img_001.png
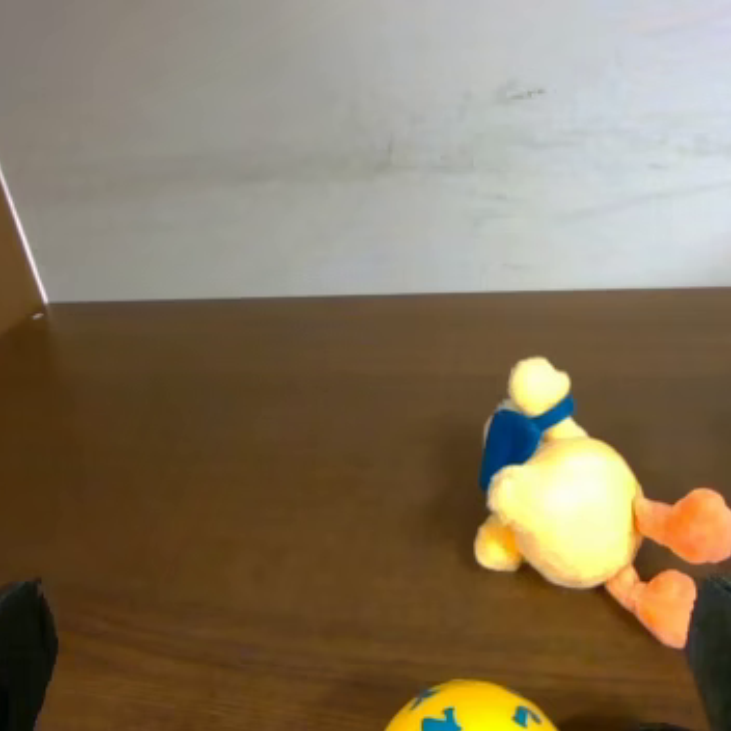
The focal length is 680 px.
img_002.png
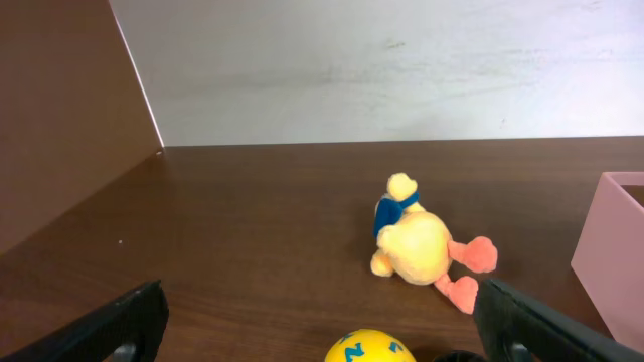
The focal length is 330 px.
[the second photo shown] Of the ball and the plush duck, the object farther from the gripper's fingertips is the plush duck.
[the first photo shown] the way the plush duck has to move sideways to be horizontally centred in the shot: left.
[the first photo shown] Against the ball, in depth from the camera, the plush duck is farther.
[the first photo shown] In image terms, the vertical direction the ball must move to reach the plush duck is up.
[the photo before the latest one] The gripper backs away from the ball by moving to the left.
